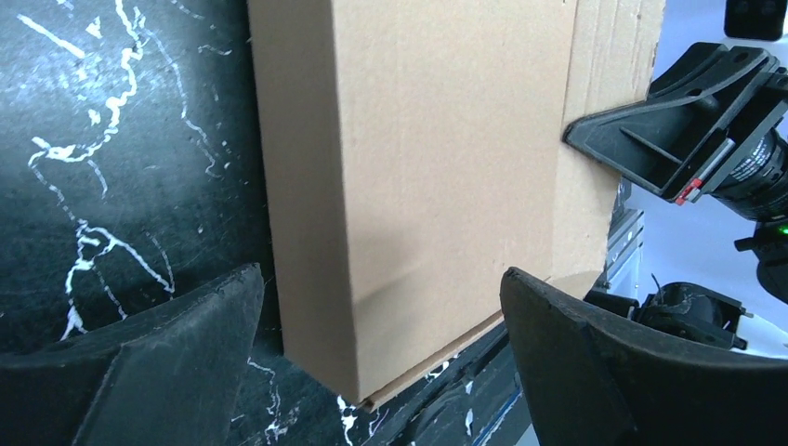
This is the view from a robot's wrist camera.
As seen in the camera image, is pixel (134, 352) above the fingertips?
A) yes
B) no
B) no
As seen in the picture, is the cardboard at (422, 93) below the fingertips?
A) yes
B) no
B) no
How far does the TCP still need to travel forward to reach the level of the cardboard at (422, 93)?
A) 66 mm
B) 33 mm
A) 66 mm
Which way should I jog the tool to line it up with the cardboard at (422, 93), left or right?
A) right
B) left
A) right
